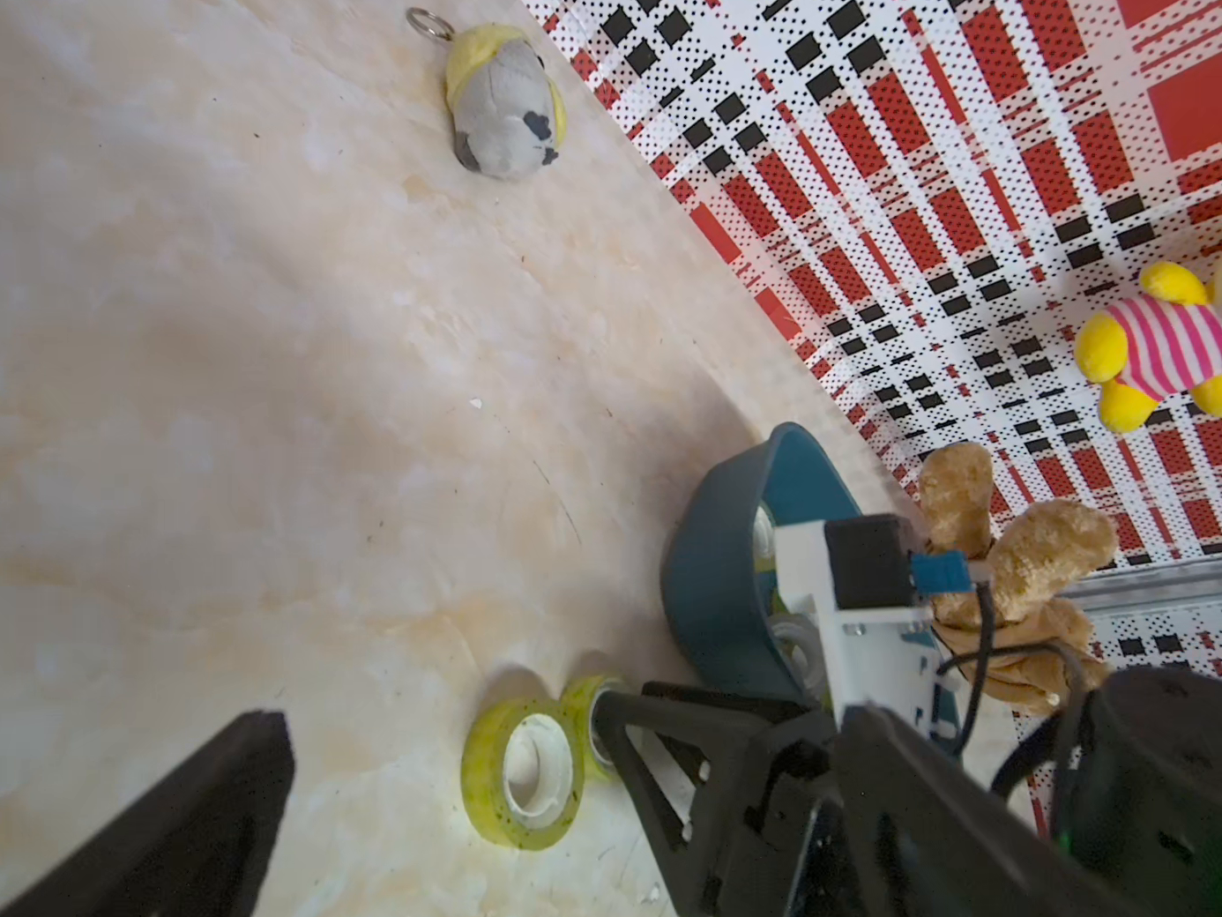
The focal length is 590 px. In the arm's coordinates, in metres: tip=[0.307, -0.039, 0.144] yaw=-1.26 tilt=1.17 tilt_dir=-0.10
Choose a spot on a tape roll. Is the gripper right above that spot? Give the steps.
Tape roll: pixel (508, 808)
Where the gripper would land: (252, 760)
Offset right in the image ≈ 0.085 m
Offset up in the image ≈ -0.013 m
Image right, in the arm's axes = (cos(yaw), sin(yaw)) = (cos(-1.26), sin(-1.26)) = (0.306, -0.952)
Image up, in the arm's axes = (-sin(yaw), cos(yaw)) = (0.952, 0.306)
Move = offset right × image right + offset up × image up = 0.085 × (0.306, -0.952) + (-0.013) × (0.952, 0.306) = (0.014, -0.085) m
New position = tip + move = (0.307, -0.039) + (0.014, -0.085) = (0.321, -0.124) m
Distance to move = √(0.014² + (-0.085)²) = 0.086 m
Lined up (within 0.02 m)? 0.086 ≥ 0.02, so no
